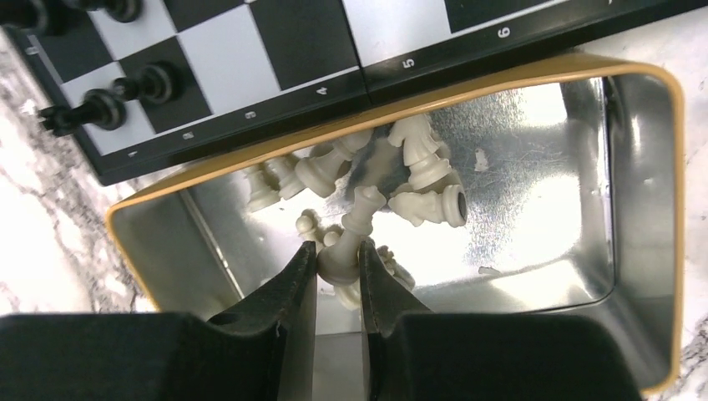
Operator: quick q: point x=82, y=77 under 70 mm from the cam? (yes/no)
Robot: No
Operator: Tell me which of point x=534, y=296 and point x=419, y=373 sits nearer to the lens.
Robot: point x=419, y=373
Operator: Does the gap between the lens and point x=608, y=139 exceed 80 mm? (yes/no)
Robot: Yes
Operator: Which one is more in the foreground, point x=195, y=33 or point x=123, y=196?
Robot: point x=195, y=33
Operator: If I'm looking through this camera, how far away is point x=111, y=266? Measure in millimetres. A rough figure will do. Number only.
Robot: 222
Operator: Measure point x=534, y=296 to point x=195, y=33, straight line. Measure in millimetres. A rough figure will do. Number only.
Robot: 184
